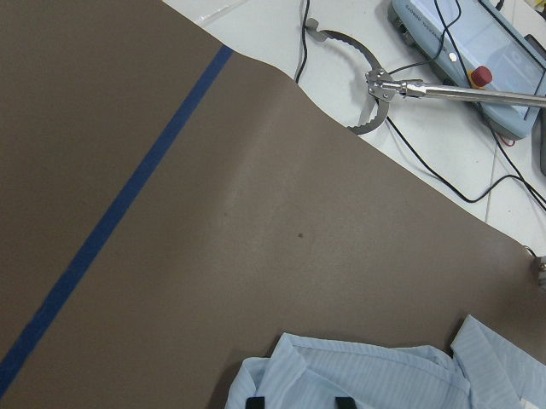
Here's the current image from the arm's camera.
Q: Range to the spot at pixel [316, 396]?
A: 26.4cm
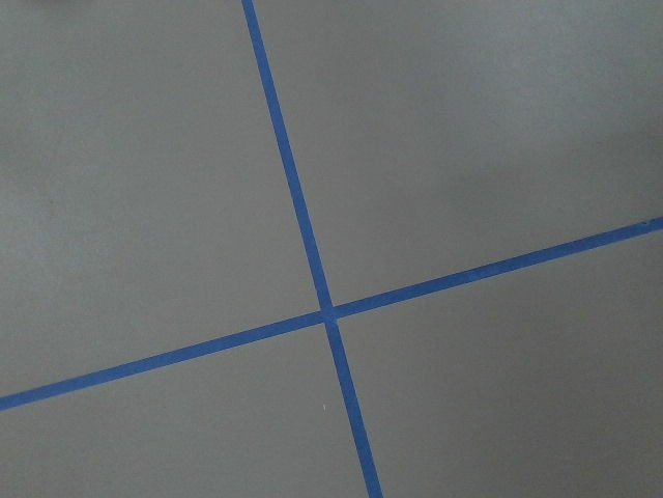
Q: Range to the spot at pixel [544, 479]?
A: 34.0cm
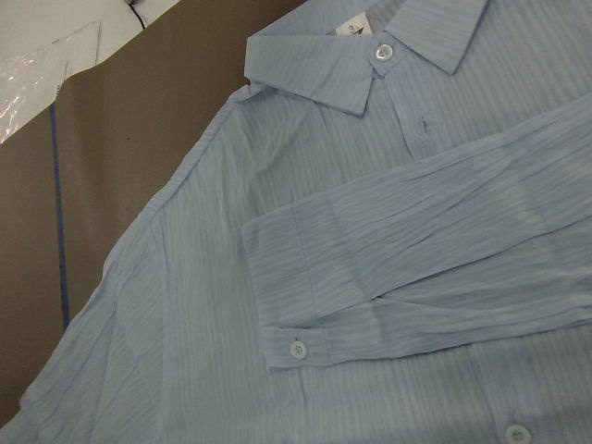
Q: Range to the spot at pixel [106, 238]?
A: 43.1cm
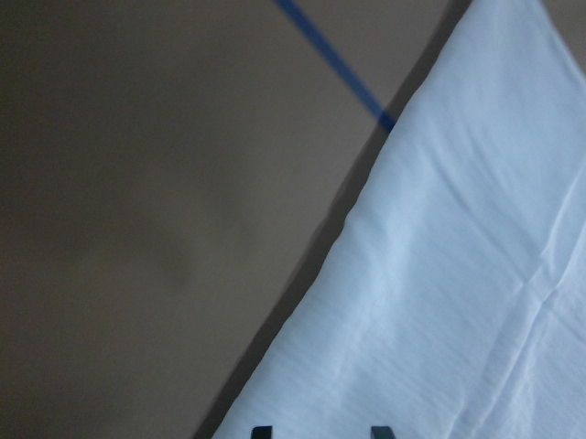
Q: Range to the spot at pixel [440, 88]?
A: 25.6cm
